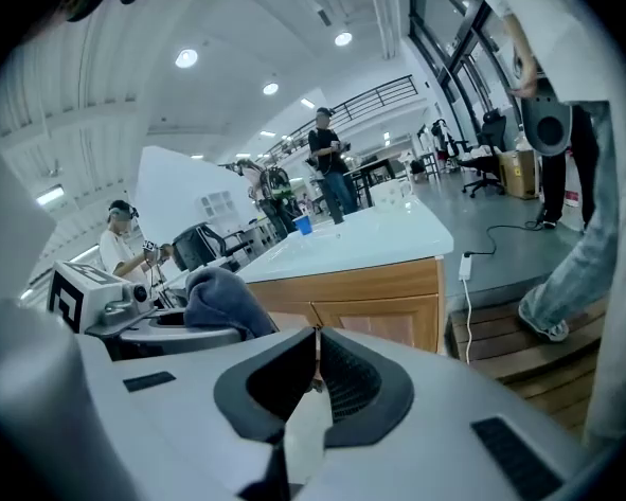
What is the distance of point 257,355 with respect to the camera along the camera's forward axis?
2.66 inches

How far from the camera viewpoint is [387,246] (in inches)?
10.19

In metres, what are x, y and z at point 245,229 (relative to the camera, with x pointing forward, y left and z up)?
(2.670, 1.182, 0.368)

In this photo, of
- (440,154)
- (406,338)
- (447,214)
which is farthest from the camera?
(440,154)

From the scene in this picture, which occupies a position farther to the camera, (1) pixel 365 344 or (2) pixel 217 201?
(2) pixel 217 201

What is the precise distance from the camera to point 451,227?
1.043 meters

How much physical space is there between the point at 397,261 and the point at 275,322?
1.473 feet

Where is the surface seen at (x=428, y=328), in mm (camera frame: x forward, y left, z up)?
(264, -235, -161)

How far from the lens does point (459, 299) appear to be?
21.78 inches

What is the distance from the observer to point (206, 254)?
91.36 inches

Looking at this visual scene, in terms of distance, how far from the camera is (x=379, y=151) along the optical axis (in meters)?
4.573

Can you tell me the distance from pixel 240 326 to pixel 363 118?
6.242m

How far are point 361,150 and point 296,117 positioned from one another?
2.615m

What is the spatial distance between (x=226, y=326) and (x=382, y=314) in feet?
0.960

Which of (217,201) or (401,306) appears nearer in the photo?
(401,306)

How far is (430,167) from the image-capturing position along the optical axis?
3542mm

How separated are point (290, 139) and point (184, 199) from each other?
431.8cm

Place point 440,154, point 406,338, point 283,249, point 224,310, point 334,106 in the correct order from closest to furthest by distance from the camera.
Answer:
point 224,310 < point 406,338 < point 283,249 < point 440,154 < point 334,106

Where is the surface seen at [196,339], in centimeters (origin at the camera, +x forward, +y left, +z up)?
(9.1, 8.3, -6.3)

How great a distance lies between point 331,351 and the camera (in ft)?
0.293

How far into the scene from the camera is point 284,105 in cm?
416.9

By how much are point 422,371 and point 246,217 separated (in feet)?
15.488

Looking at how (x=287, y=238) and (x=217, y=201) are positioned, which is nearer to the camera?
(x=287, y=238)
